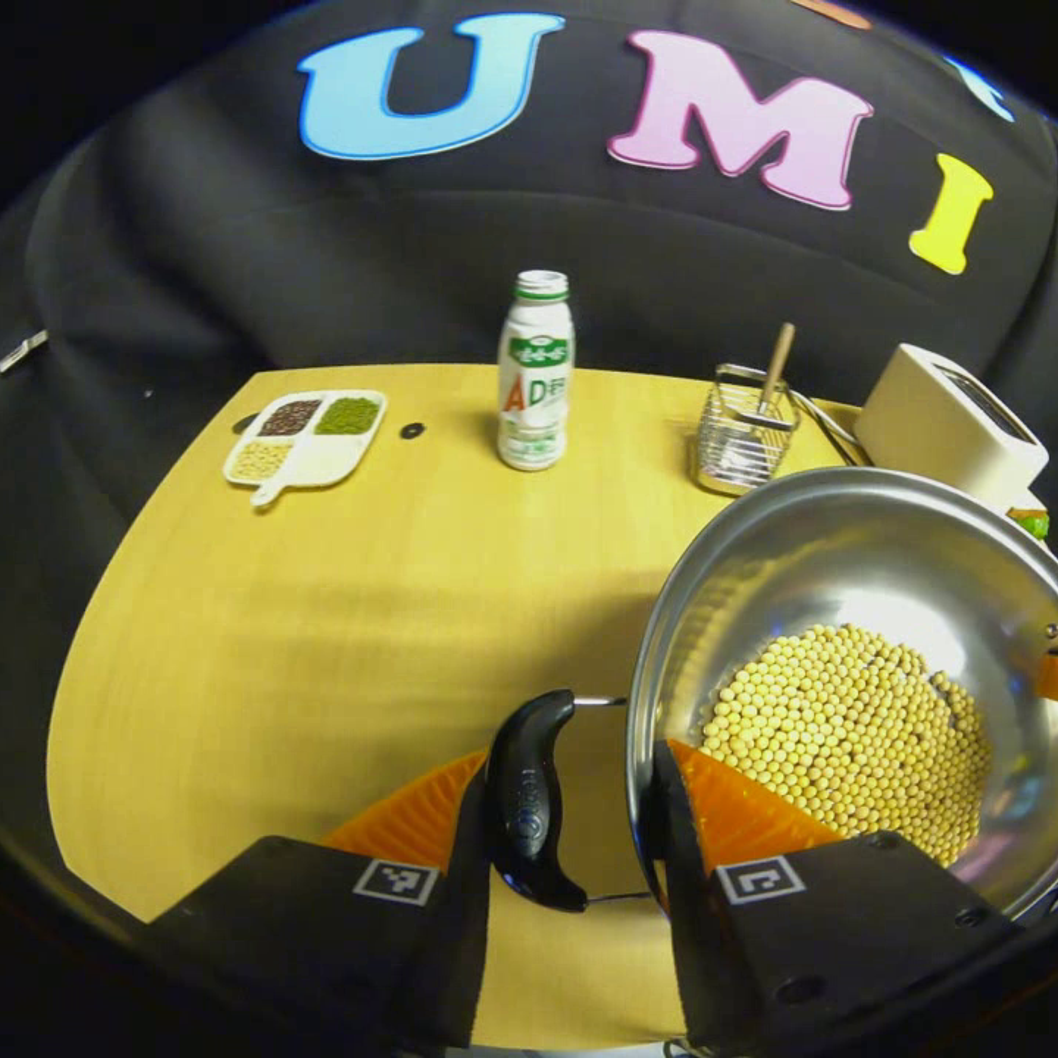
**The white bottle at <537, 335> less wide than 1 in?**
no

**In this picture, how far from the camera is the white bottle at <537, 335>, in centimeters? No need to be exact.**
approx. 33 cm

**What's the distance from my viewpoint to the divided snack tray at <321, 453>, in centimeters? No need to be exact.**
approx. 41 cm

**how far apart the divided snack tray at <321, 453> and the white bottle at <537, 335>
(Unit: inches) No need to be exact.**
approx. 10 in

